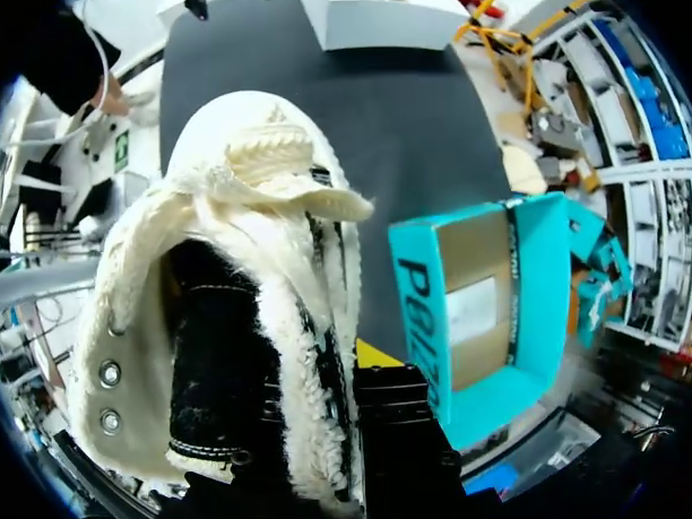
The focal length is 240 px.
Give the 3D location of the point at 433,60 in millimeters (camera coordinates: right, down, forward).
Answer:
(197, -448, 372)

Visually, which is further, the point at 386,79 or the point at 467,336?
the point at 467,336

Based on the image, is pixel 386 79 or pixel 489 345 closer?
pixel 386 79

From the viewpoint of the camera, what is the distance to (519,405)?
0.319 m

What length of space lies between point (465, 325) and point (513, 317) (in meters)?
0.135

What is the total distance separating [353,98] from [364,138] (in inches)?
3.36

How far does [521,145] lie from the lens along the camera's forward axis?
1.174 m

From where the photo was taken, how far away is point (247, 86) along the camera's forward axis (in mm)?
333

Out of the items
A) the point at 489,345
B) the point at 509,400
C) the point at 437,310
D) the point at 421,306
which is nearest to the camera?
the point at 437,310

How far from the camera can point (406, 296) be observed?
0.368 meters

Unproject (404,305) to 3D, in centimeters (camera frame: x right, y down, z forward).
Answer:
(9.7, 7.8, 38.9)

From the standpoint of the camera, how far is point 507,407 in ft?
1.086

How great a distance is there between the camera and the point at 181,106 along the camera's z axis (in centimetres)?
31.6

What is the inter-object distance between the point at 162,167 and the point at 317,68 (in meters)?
0.347

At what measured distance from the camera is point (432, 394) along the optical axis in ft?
1.029

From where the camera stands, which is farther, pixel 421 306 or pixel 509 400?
pixel 509 400

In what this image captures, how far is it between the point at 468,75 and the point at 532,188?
1.039 meters

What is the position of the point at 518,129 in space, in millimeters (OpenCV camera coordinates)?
(1208, -910, 1167)

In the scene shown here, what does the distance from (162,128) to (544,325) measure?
86.2 cm

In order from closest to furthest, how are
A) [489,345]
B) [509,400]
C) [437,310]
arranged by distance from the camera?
[437,310]
[509,400]
[489,345]

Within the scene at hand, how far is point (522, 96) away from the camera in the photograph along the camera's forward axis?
116.0 cm

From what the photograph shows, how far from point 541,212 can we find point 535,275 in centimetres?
12.6

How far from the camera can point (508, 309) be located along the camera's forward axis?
0.438m
